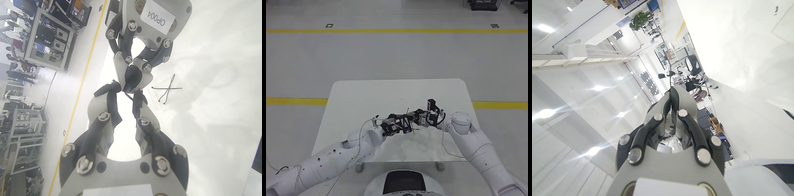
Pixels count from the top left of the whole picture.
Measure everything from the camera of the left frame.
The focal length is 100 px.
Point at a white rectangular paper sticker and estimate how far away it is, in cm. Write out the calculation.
Position in the image: (157, 18)
Edges: (143, 8), (171, 25)
Size in pixels = √((171 - 143)² + (25 - 8)²) = 33 px
Actual size ≈ 3.5 cm
Depth = focal length × actual size / size in pixels = 100 × 3.5 / 33 = 10.6 cm
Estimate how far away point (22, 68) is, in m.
4.10
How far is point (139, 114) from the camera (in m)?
0.10
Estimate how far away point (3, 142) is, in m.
2.82
